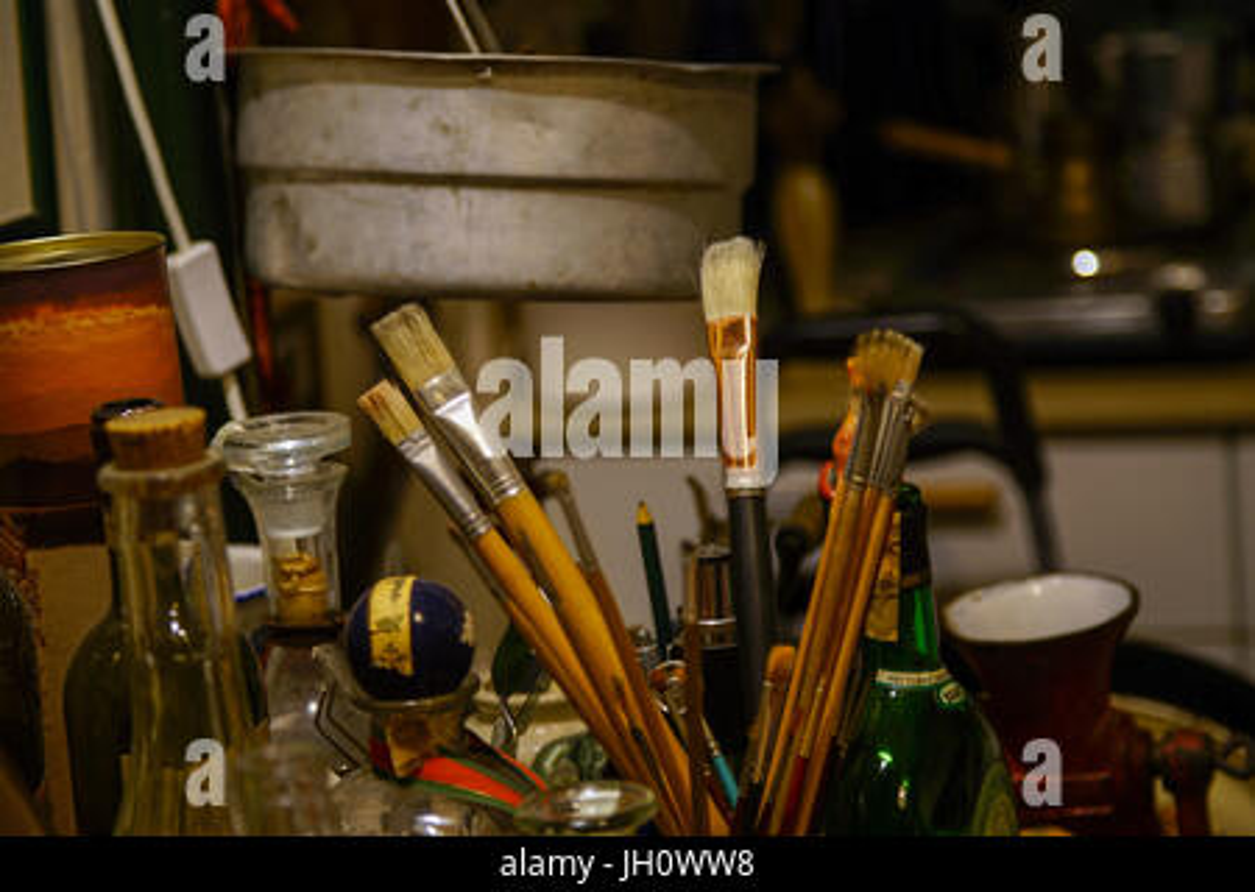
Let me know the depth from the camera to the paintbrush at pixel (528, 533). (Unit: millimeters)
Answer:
Looks like 938 millimeters.
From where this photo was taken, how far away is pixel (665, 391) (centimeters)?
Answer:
I'd estimate 129.0 centimeters.
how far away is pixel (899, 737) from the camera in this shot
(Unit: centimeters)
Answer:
About 98.5 centimeters.
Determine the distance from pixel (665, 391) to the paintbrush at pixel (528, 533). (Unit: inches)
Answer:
Around 14.3 inches, point to point.
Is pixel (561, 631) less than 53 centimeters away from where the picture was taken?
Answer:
no
